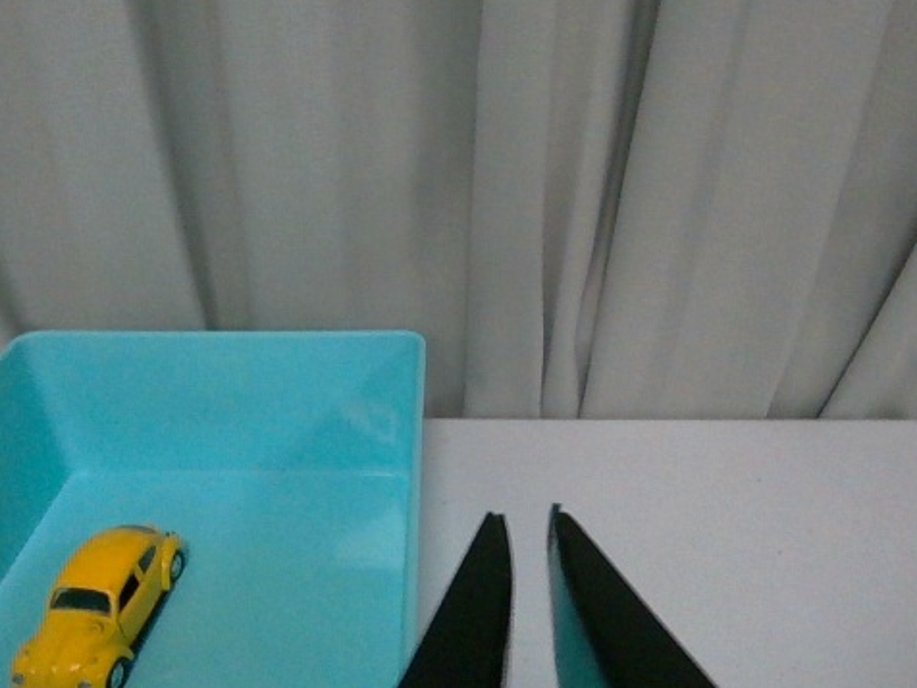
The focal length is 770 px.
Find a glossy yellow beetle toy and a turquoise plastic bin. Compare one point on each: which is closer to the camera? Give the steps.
Glossy yellow beetle toy: pixel (74, 663), depth: about 34.7 cm
Turquoise plastic bin: pixel (266, 446), depth: about 49.1 cm
Depths: 34.7 < 49.1
Closer to the camera: glossy yellow beetle toy
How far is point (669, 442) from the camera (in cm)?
54.2
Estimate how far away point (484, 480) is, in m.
0.50
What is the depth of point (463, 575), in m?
0.08
